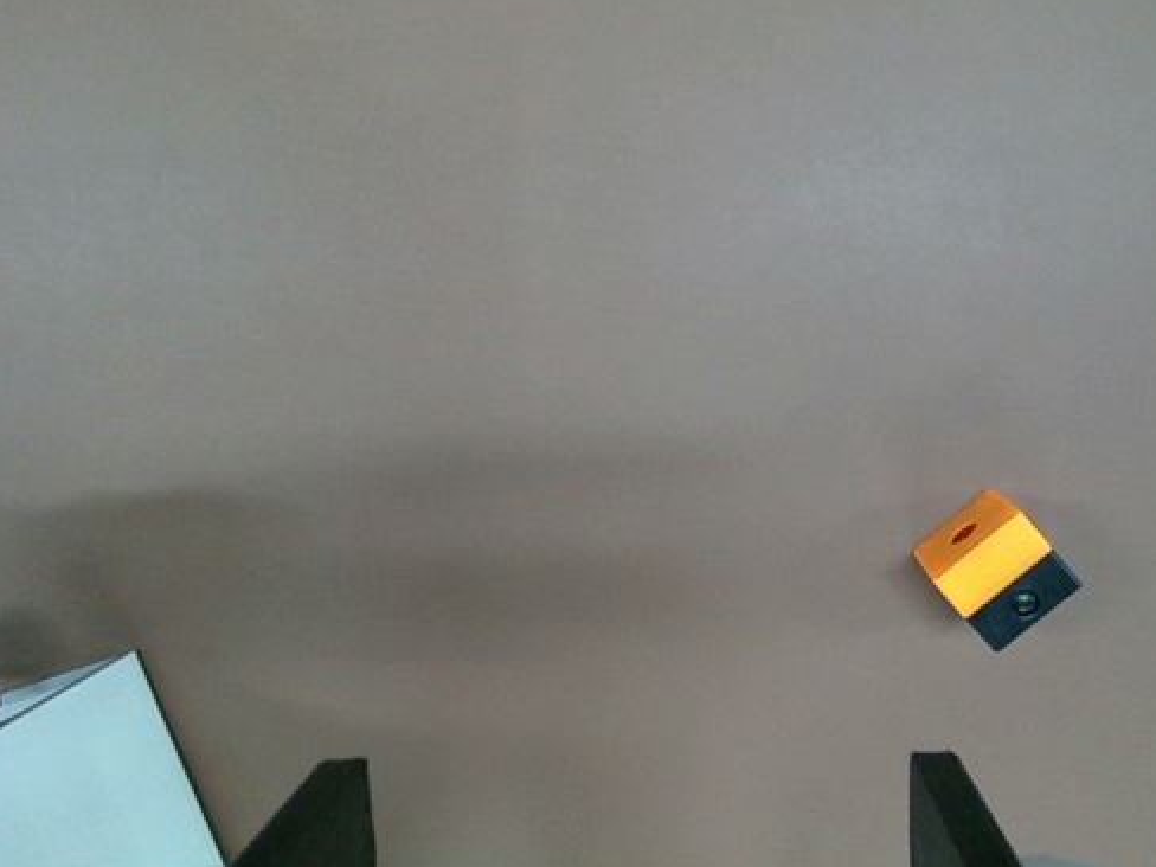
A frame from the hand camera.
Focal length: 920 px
will need to grip the orange block, how wide is it
(A) 3.6 cm
(B) 7.0 cm
(C) 13.6 cm
B

What's the depth of the orange block in this frame?
(A) 110.2 cm
(B) 58.1 cm
(C) 396.5 cm
(D) 209.1 cm
B

